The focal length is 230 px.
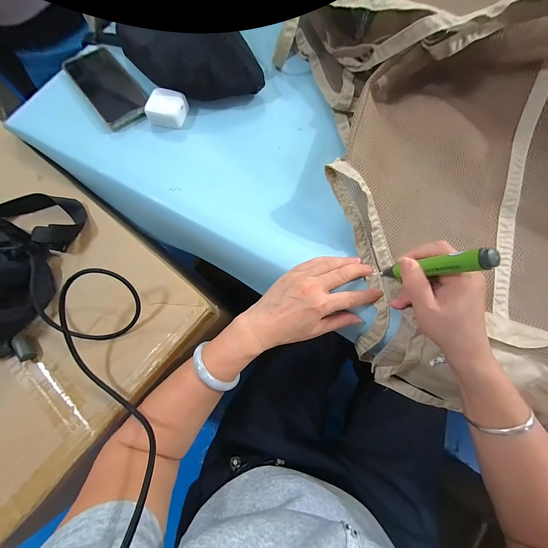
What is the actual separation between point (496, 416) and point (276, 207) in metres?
0.336

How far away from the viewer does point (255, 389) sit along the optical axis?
1.380 ft

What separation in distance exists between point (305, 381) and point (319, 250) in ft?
0.889

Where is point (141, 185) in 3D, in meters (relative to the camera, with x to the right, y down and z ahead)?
(-0.189, -0.126, 0.334)

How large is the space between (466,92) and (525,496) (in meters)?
0.510

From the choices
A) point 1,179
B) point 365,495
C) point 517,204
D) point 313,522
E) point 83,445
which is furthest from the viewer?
point 1,179

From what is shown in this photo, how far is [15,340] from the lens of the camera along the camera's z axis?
0.307 metres

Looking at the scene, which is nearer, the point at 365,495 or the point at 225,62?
the point at 225,62

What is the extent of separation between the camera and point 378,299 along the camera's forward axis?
29.8 cm

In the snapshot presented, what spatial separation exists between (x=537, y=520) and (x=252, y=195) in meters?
0.448

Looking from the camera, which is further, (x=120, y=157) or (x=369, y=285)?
(x=120, y=157)

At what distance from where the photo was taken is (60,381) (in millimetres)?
299

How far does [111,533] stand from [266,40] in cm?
65.5

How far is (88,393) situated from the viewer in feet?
0.980

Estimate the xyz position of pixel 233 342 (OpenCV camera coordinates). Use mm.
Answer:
(-47, 79, 273)

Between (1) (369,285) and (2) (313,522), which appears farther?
(1) (369,285)

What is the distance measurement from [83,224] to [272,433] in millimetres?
444

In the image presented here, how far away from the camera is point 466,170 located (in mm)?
337

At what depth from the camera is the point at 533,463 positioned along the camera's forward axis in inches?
8.76

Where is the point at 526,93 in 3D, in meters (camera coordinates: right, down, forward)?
(0.355, -0.254, 0.330)

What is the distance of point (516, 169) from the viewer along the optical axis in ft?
1.093

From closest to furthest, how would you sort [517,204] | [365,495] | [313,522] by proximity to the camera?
[313,522]
[517,204]
[365,495]

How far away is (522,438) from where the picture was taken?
0.755ft
